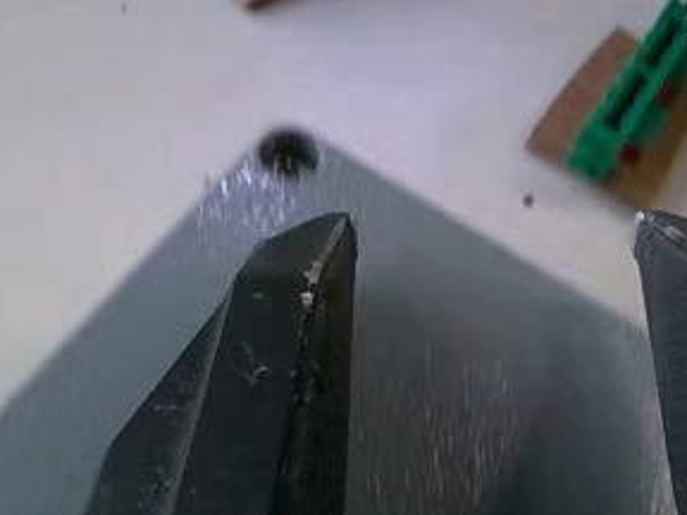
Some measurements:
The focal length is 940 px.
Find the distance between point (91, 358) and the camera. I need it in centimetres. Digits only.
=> 10.4
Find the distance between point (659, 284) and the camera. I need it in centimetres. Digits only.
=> 9.4
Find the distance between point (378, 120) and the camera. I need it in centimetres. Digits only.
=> 19.4
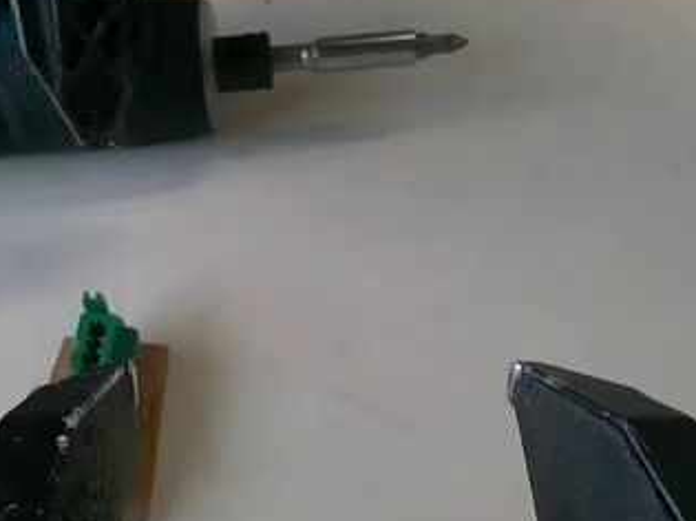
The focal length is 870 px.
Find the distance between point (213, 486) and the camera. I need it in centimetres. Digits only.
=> 17.9
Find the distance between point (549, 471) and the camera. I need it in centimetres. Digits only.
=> 9.4
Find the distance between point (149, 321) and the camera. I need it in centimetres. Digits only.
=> 20.6
